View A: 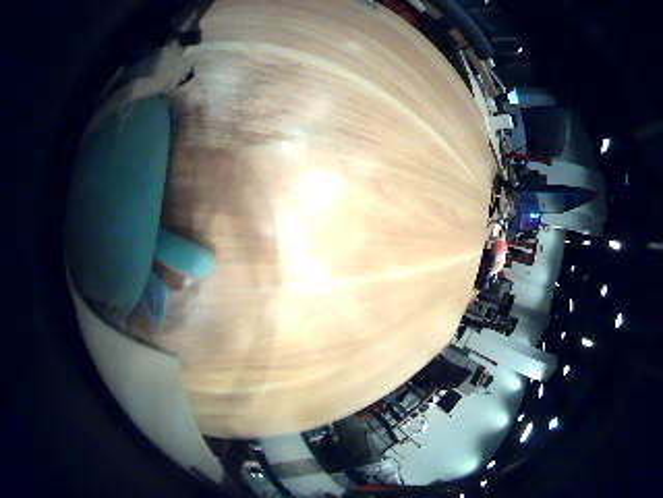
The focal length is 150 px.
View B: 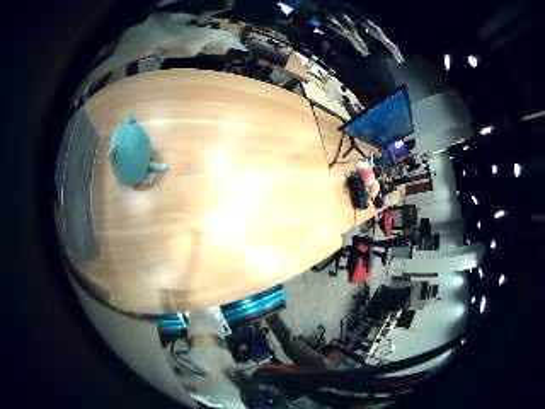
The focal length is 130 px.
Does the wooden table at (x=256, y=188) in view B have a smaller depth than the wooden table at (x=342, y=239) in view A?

No

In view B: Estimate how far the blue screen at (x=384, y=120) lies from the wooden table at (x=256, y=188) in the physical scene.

733mm

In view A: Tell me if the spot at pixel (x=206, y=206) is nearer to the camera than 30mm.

No

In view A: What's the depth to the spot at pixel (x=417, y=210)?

146mm

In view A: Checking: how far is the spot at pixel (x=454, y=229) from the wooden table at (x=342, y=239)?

195mm

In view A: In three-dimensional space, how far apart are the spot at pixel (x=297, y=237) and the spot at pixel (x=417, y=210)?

118mm

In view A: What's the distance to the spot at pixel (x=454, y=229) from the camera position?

204mm

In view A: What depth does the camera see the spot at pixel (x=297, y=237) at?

91mm

